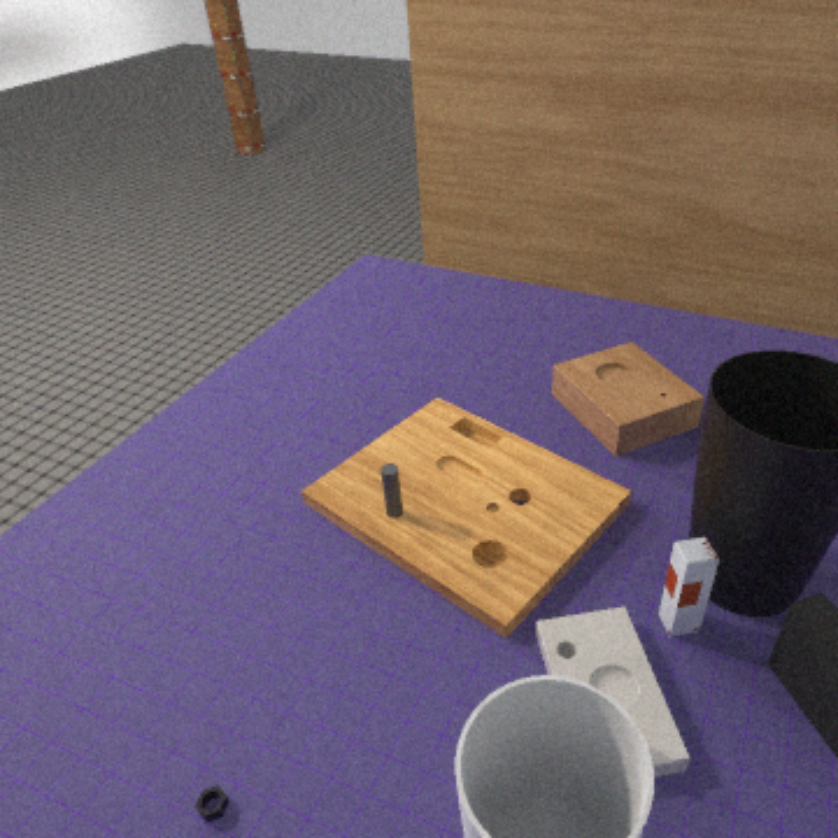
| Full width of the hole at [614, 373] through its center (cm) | 3.1 centimetres |
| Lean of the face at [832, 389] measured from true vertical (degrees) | 2° |
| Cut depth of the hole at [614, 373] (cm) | 0.4 centimetres |
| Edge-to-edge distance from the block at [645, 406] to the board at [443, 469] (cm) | 3.8 centimetres |
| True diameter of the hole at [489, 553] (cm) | 2.3 centimetres |
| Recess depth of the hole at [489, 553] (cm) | 1.0 centimetres |
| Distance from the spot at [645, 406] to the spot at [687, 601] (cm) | 18.8 centimetres |
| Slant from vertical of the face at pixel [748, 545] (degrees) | 5° |
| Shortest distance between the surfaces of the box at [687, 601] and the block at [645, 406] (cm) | 14.6 centimetres |
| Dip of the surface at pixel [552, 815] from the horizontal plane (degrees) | 0° |
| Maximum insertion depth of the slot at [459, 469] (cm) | 0.4 centimetres |
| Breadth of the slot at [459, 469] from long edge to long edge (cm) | 1.8 centimetres |
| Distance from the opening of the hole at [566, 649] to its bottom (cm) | 1.0 centimetres |
